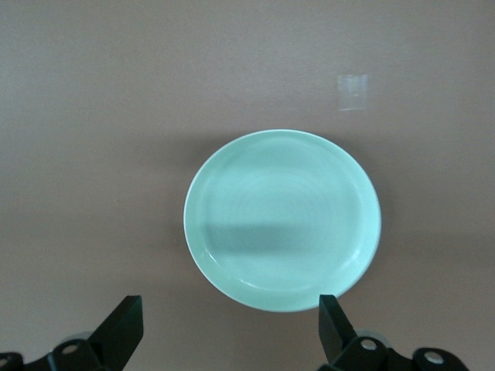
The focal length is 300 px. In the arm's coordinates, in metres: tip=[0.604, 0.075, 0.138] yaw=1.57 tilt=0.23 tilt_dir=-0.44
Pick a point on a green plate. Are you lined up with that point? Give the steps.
Green plate: pixel (282, 220)
Spot straight below the gripper: (253, 210)
Gap right in the image ≈ 0.030 m
Gap up in the image ≈ -0.010 m
Image right, in the arm's axes = (cos(yaw), sin(yaw)) = (cos(1.57), sin(1.57)) = (0.001, 1.000)
Image up, in the arm's axes = (-sin(yaw), cos(yaw)) = (-1.000, 0.001)
Move = gap right * image right + gap up * image up = 0.030 * (0.001, 1.000) + (-0.010) * (-1.000, 0.001) = (0.010, 0.030) m
New position = tip + move = (0.604, 0.075) + (0.010, 0.030) = (0.614, 0.105) m
Length of the move = sqrt(0.010^2 + 0.030^2) = 0.032 m
Lined up (within 0.02 m)? 0.032 >= 0.02, so no
